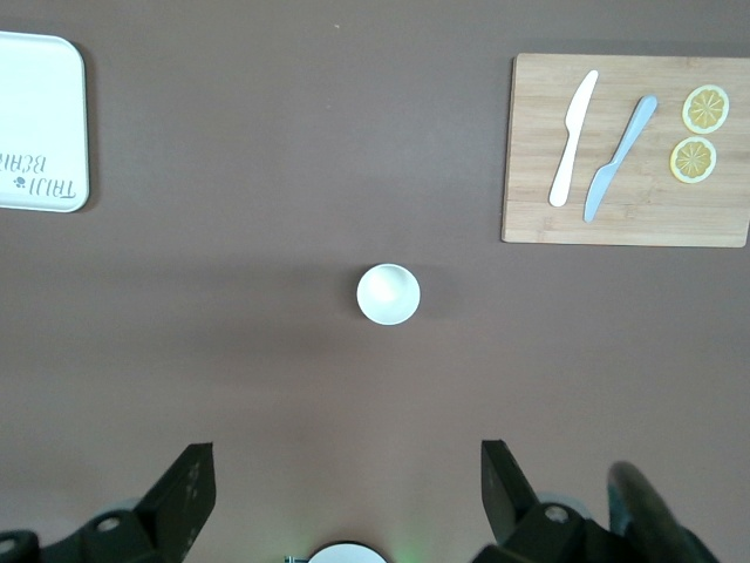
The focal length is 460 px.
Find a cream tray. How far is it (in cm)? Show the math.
Location: (42, 117)
Edges: (45, 35), (45, 211)
Apparent size = 211 - 35 = 176 px
Physical size ≈ 22.1 cm
Depth = focal length · physical size / apparent size = 460 · 22.1 / 176 = 57.8 cm
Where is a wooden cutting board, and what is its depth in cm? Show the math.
Location: (627, 154)
Edges: (625, 245), (630, 57)
Apparent size = √((630 - 625)² + (245 - 57)²) = 188 px
Physical size ≈ 24.0 cm
Depth = focal length · physical size / apparent size = 460 · 24.0 / 188 = 58.7 cm
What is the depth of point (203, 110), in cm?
59.3
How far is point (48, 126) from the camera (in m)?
0.589
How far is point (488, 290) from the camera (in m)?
0.638
